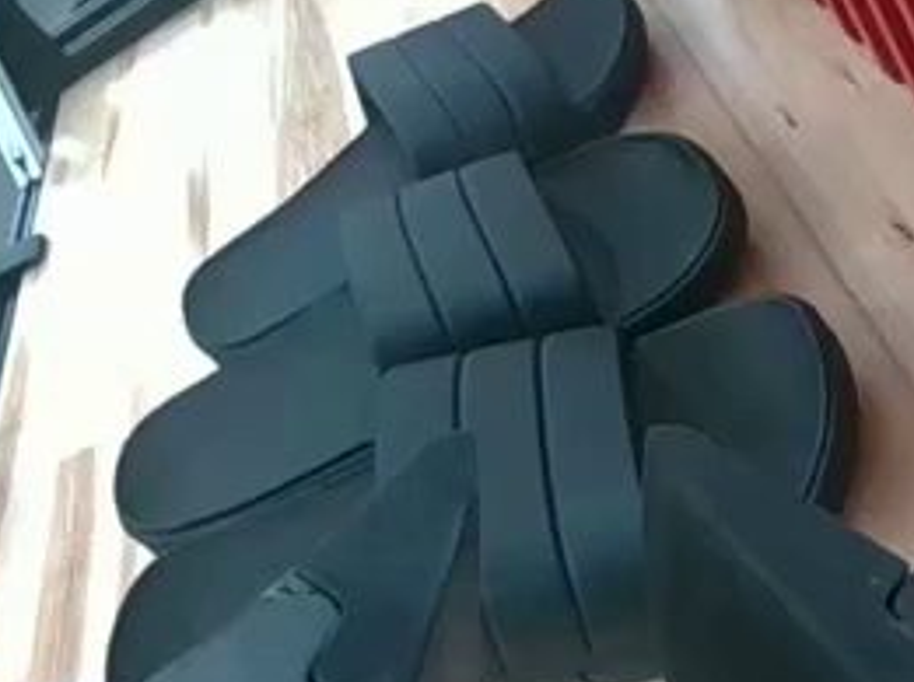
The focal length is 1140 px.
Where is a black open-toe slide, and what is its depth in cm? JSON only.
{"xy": [478, 89], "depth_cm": 45.1}
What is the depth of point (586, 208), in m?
0.415
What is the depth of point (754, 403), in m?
0.319
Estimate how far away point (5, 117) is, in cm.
77.9
